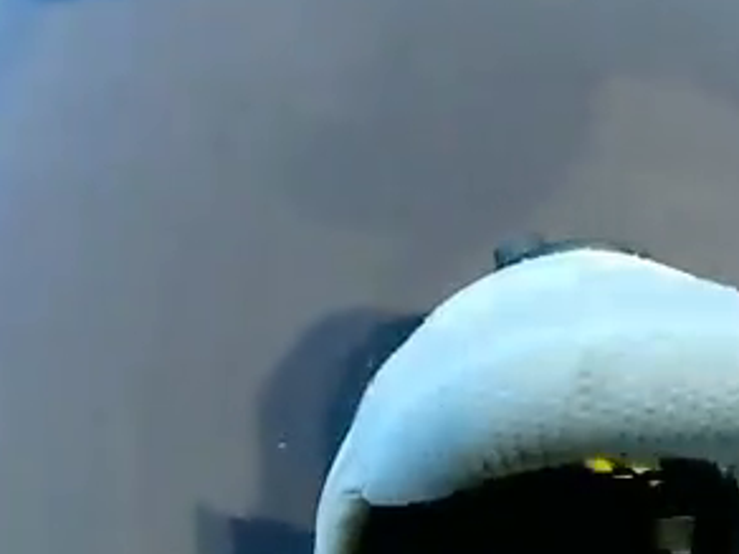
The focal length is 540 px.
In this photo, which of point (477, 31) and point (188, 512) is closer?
point (188, 512)

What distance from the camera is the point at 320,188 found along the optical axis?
172 millimetres

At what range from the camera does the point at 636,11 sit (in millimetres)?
175

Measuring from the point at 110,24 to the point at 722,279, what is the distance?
0.28 m

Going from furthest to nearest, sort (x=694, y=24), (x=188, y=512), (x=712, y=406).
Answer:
1. (x=694, y=24)
2. (x=188, y=512)
3. (x=712, y=406)

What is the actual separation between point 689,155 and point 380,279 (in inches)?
4.43

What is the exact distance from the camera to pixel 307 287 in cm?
16.3

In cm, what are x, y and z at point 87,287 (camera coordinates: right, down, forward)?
(-10.4, 0.6, 17.6)

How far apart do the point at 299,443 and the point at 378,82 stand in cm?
12.2

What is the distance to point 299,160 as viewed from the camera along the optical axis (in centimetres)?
17.6

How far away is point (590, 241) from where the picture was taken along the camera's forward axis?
0.501 ft

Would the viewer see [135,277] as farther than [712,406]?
Yes

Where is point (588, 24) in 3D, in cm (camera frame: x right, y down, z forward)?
(8.0, -9.8, 17.6)

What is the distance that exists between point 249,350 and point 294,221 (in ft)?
0.14

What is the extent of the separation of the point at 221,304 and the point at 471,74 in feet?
0.38

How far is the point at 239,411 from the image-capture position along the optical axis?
156 mm

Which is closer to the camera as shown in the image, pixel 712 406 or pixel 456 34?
pixel 712 406

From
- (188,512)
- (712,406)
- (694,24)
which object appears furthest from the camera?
(694,24)

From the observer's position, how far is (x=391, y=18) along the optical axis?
0.618ft

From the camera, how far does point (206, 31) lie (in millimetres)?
201

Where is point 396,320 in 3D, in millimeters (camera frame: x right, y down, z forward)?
(8, 12, 156)

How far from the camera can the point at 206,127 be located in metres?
0.19

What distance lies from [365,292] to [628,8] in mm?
151
